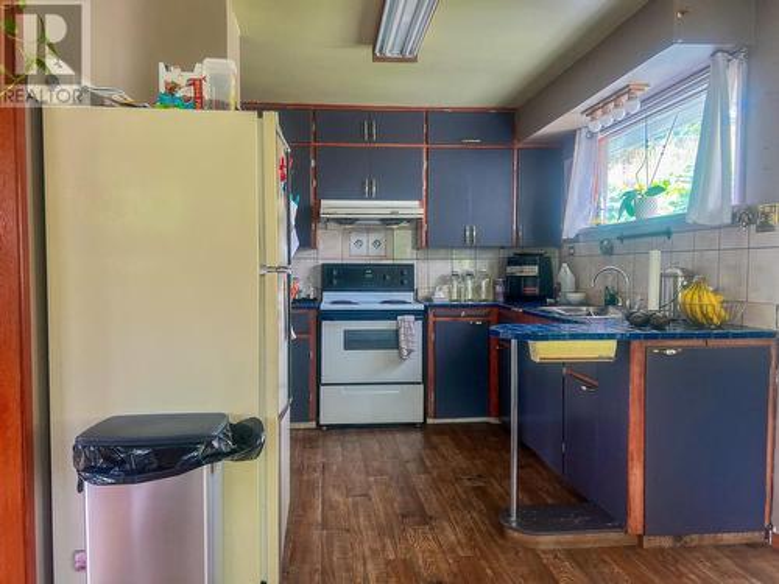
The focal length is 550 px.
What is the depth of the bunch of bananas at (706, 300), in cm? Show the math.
Edges: (701, 278), (701, 326)
Real span ≈ 20.9 cm
Span in the image = 326 − 278 = 48 px
Depth = focal length × real span / span in the image = 550 × 20.9 / 48 = 239.5 cm
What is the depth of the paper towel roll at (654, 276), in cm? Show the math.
Edges: (655, 249), (652, 310)
Real span ≈ 29.8 cm
Span in the image = √((655 − 652)² + (310 − 249)²) = 61 px
Depth = focal length × real span / span in the image = 550 × 29.8 / 61 = 268.7 cm
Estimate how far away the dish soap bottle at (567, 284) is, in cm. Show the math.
Edges: (563, 262), (568, 300)
Real span ≈ 29.0 cm
Span in the image = √((568 − 563)² + (300 − 262)²) = 38 px
Depth = focal length × real span / span in the image = 550 × 29.0 / 38 = 419.7 cm
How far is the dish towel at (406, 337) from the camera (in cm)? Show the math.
Edges: (405, 315), (406, 359)
Real span ≈ 32.5 cm
Span in the image = √((406 − 405)² + (359 − 315)²) = 44 px
Depth = focal length × real span / span in the image = 550 × 32.5 / 44 = 406.2 cm
